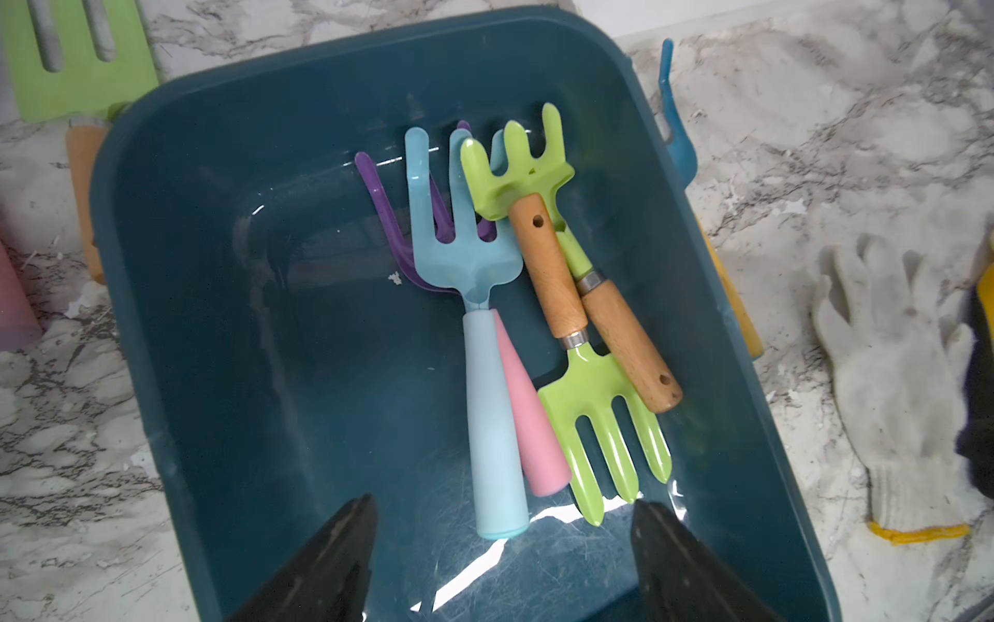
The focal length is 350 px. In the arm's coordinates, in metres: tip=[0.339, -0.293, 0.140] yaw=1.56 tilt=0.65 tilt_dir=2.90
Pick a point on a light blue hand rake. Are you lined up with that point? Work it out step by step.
Light blue hand rake: at (484, 377)
Going straight down, the gripper lands at: (475, 457)
Error right in the picture ~ 0.005 m
Error up in the picture ~ 0.035 m
Picture right, in the arm's axes = (cos(yaw), sin(yaw)) = (cos(1.56), sin(1.56)) = (0.011, 1.000)
Picture up, in the arm's axes = (-sin(yaw), cos(yaw)) = (-1.000, 0.011)
Move = error right * picture right + error up * picture up = 0.005 * (0.011, 1.000) + 0.035 * (-1.000, 0.011) = (-0.035, 0.005) m
Target = tip + move = (0.339, -0.293) + (-0.035, 0.005) = (0.304, -0.288) m
Length of the move = sqrt((-0.035)**2 + 0.005**2) = 0.035 m
Lined up (within 0.02 m)? 0.035 >= 0.02, so no
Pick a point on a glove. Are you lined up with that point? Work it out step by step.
Glove: at (904, 386)
Going straight down, the gripper lands at: (475, 457)
Error right in the picture ~ 0.338 m
Error up in the picture ~ 0.028 m
Picture right, in the arm's axes = (cos(yaw), sin(yaw)) = (cos(1.56), sin(1.56)) = (0.011, 1.000)
Picture up, in the arm's axes = (-sin(yaw), cos(yaw)) = (-1.000, 0.011)
Move = error right * picture right + error up * picture up = 0.338 * (0.011, 1.000) + 0.028 * (-1.000, 0.011) = (-0.024, 0.338) m
Target = tip + move = (0.339, -0.293) + (-0.024, 0.338) = (0.315, 0.045) m
Length of the move = sqrt((-0.024)**2 + 0.338**2) = 0.339 m
Lined up (within 0.02 m)? 0.339 >= 0.02, so no
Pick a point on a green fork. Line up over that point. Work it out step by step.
Green fork: at (603, 414)
Going straight down, the gripper lands at: (475, 457)
Error right in the picture ~ 0.085 m
Error up in the picture ~ 0.013 m
Picture right, in the arm's axes = (cos(yaw), sin(yaw)) = (cos(1.56), sin(1.56)) = (0.011, 1.000)
Picture up, in the arm's axes = (-sin(yaw), cos(yaw)) = (-1.000, 0.011)
Move = error right * picture right + error up * picture up = 0.085 * (0.011, 1.000) + 0.013 * (-1.000, 0.011) = (-0.012, 0.085) m
Target = tip + move = (0.339, -0.293) + (-0.012, 0.085) = (0.327, -0.208) m
Length of the move = sqrt((-0.012)**2 + 0.085**2) = 0.086 m
Lined up before the move (within 0.02 m)? 0.086 >= 0.02, so no
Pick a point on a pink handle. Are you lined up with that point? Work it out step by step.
Pink handle: at (524, 426)
Going straight down, the gripper lands at: (475, 457)
Error right in the picture ~ 0.026 m
Error up in the picture ~ 0.011 m
Picture right, in the arm's axes = (cos(yaw), sin(yaw)) = (cos(1.56), sin(1.56)) = (0.011, 1.000)
Picture up, in the arm's axes = (-sin(yaw), cos(yaw)) = (-1.000, 0.011)
Move = error right * picture right + error up * picture up = 0.026 * (0.011, 1.000) + 0.011 * (-1.000, 0.011) = (-0.011, 0.026) m
Target = tip + move = (0.339, -0.293) + (-0.011, 0.026) = (0.328, -0.267) m
Length of the move = sqrt((-0.011)**2 + 0.026**2) = 0.028 m
Lined up (within 0.02 m)? 0.028 >= 0.02, so no
